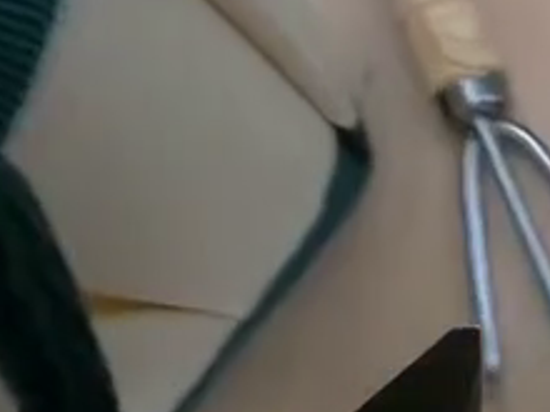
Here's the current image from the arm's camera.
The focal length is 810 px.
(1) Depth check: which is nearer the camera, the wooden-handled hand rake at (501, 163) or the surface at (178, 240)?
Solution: the surface at (178, 240)
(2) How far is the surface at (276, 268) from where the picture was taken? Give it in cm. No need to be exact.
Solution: 16 cm
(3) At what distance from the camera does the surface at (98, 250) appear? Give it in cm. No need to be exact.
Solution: 11 cm
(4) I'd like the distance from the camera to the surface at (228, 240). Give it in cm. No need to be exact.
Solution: 14 cm
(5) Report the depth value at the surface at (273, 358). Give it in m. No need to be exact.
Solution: 0.17 m
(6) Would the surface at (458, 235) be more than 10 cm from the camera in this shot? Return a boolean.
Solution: true
